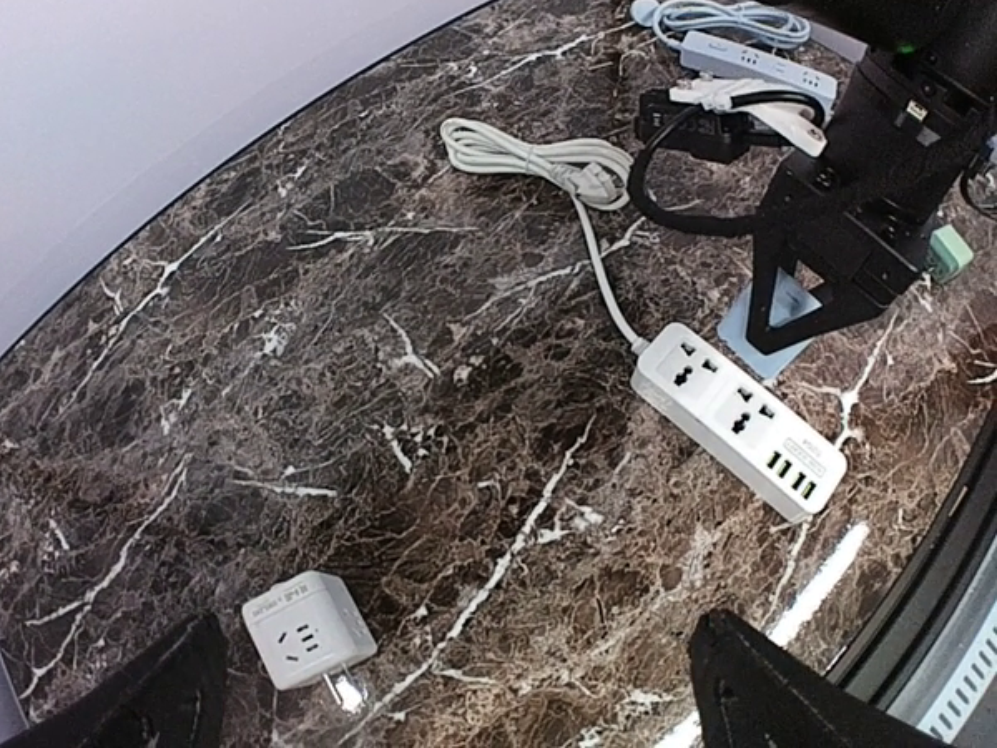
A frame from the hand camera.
**Question:** how far left or right do the fingers have to go to be in line with the white power strip at column 758, row 439
**Answer:** Right: 19.0 cm

**Question:** Give the horizontal offset in the image from the fingertips to the plug at column 308, row 630.
**Answer:** Left: 8.4 cm

**Question:** Would the hand remain short of the white power strip at column 758, row 439 following a 30 cm forward move along its axis?
**Answer:** No

